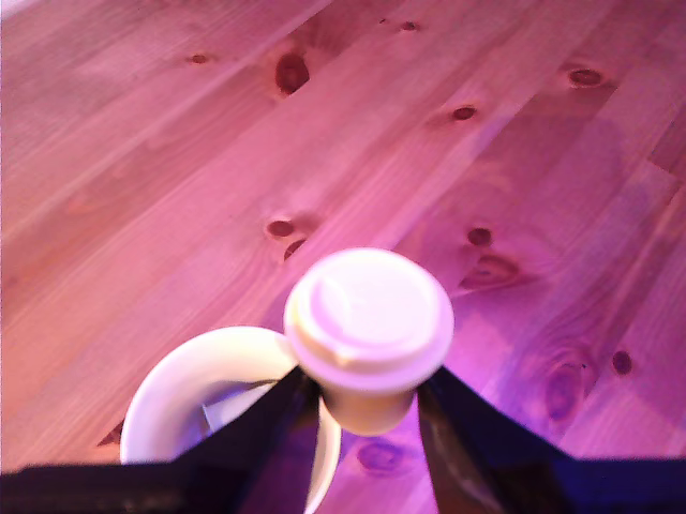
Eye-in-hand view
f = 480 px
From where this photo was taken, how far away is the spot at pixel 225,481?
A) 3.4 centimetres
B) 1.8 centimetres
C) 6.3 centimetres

C

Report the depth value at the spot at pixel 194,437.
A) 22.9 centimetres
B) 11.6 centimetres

A

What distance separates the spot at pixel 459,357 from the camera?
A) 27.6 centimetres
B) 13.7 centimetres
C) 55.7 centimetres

A

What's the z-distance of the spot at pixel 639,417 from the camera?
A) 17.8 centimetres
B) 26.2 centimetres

B

